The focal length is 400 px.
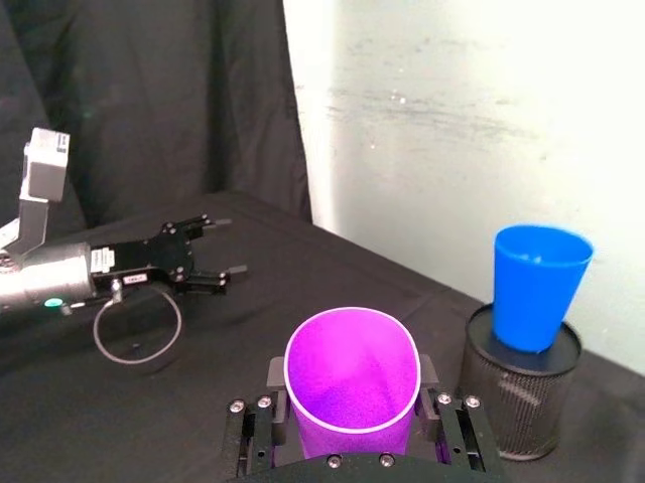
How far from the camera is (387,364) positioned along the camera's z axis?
16.6 cm

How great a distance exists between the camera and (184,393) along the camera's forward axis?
1.317 ft

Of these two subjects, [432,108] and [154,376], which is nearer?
[154,376]

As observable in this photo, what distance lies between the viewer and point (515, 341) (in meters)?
0.297

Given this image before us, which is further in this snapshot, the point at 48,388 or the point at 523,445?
the point at 48,388

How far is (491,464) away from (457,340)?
13.88 inches

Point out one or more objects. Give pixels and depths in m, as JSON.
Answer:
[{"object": "purple cup", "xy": [352, 372], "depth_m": 0.173}, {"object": "blue cup", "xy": [539, 286], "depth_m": 0.261}]

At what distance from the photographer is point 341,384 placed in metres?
0.174

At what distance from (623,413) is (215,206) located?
0.742m

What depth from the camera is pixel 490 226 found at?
2.605 ft

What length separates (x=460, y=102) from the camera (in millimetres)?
747

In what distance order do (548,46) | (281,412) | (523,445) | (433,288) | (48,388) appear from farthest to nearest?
(548,46)
(433,288)
(48,388)
(523,445)
(281,412)

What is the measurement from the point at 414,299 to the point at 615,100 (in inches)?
16.36

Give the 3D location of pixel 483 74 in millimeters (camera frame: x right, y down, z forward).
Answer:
(286, -296, 696)

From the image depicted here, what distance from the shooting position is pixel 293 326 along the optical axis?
48.7 cm

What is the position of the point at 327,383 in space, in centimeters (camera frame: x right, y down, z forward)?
(0.2, 6.2, 17.2)

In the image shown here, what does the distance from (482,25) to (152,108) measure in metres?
0.638

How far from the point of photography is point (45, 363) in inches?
17.67
